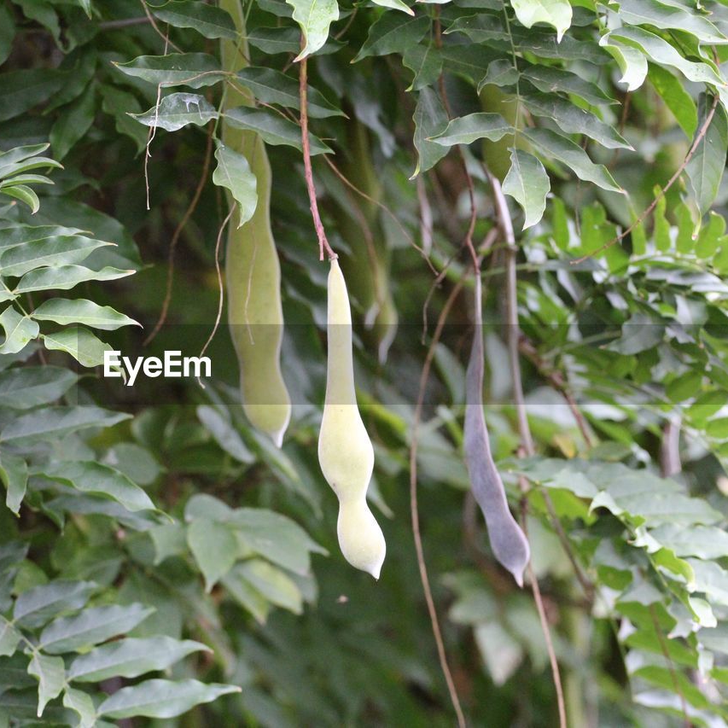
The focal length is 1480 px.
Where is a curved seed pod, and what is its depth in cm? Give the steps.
Location: (347, 442)
Edge pixels: (332, 260), (361, 568)
Size in pixels = sqrt((361 - 332)^2 + (568 - 260)^2) = 309 px
Physical size: about 11.7 cm
Distance from the camera = focal length * physical size / size in pixels = 1480 * 11.7 / 309 = 56.0 cm
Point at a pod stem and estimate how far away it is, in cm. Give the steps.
Location: (310, 164)
Edge pixels: (303, 39), (323, 258)
Size in pixels = sqrt((323 - 303)^2 + (258 - 39)^2) = 220 px
Physical size: about 8.5 cm
Distance from the camera = focal length * physical size / size in pixels = 1480 * 8.5 / 220 = 57.2 cm
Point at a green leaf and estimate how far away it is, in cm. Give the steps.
Location: (160, 699)
Edge pixels: (98, 707), (240, 688)
Size in pixels = sqrt((240 - 98)^2 + (707 - 688)^2) = 143 px
Physical size: about 6.1 cm
Distance from the camera = focal length * physical size / size in pixels = 1480 * 6.1 / 143 = 63.1 cm
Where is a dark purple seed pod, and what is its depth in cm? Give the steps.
Location: (486, 463)
Edge pixels: (476, 280), (518, 584)
Size in pixels = sqrt((518 - 476)^2 + (584 - 280)^2) = 307 px
Physical size: about 13.0 cm
Distance from the camera = focal length * physical size / size in pixels = 1480 * 13.0 / 307 = 62.7 cm
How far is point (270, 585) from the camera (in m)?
0.795
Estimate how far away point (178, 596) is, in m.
0.767
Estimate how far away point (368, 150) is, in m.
0.767
